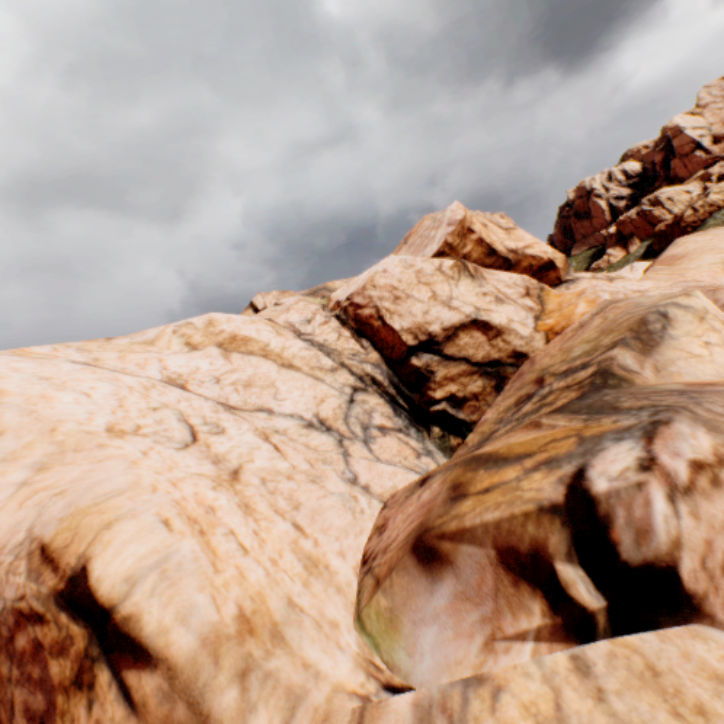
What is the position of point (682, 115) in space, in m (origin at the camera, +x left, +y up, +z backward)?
(-48.61, 37.61, -71.41)

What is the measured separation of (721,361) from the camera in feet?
33.5

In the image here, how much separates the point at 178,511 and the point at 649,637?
260 inches

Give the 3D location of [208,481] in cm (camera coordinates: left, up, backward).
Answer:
(308, -238, -927)

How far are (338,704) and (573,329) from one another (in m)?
12.2

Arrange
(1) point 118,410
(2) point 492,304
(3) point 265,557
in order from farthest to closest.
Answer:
(2) point 492,304
(1) point 118,410
(3) point 265,557

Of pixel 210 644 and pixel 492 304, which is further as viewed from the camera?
pixel 492 304

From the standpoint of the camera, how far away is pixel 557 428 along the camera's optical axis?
8.21 m

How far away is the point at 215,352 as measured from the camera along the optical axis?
51.6ft

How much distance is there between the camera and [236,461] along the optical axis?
11.0 m

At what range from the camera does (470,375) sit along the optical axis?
17.6 meters

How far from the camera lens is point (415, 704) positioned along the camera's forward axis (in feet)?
17.2

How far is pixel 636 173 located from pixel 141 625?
96.1 meters

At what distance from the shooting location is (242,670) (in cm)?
527

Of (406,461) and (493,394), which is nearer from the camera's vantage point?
(406,461)

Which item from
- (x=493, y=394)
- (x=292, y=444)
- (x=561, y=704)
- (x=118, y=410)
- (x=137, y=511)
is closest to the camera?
(x=561, y=704)

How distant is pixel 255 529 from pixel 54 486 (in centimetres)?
342

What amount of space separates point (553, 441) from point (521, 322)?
37.8 ft

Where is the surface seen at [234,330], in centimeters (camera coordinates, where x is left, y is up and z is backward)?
(455, 112, -1629)

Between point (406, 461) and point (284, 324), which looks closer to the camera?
point (406, 461)

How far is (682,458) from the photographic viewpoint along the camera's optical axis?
5847 millimetres

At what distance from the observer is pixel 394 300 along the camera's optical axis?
18.7m

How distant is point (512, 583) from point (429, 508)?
1.94m
